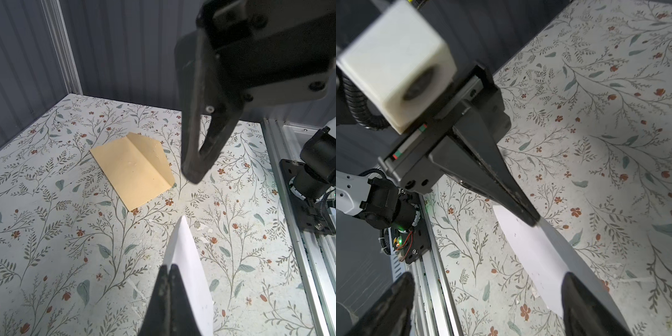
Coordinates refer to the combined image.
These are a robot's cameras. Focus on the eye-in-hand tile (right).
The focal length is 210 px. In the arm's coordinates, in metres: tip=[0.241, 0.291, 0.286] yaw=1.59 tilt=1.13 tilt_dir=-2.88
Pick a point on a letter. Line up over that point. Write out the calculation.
Letter: at (525, 240)
Going straight down, the gripper lands at: (574, 304)
Offset right in the image ≈ 0.003 m
Offset up in the image ≈ 0.032 m
Image right, in the arm's axes = (cos(yaw), sin(yaw)) = (cos(1.59), sin(1.59)) = (-0.019, 1.000)
Image up, in the arm's axes = (-sin(yaw), cos(yaw)) = (-1.000, -0.019)
Move = offset right × image right + offset up × image up = 0.003 × (-0.019, 1.000) + 0.032 × (-1.000, -0.019) = (-0.032, 0.002) m
New position = tip + move = (0.241, 0.291) + (-0.032, 0.002) = (0.209, 0.293) m
Length of the move = √((-0.032)² + 0.002²) = 0.032 m
Already lined up (within 0.02 m)? 0.032 ≥ 0.02, so no
